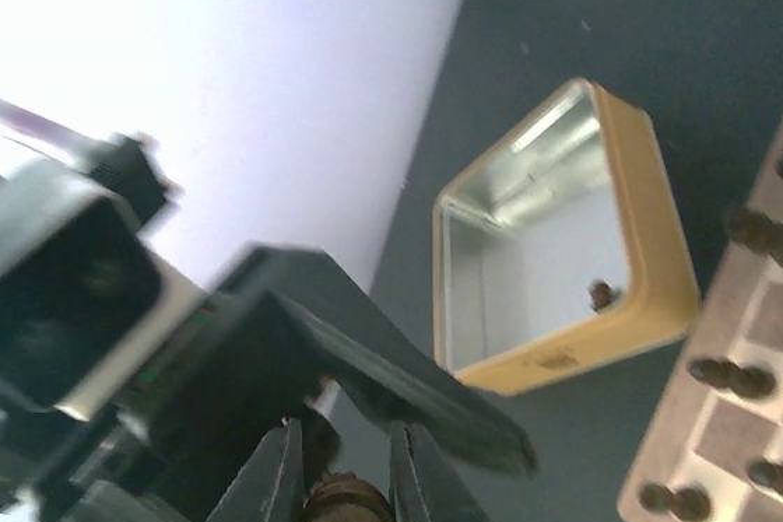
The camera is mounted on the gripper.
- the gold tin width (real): 19 cm
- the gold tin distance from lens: 43 cm
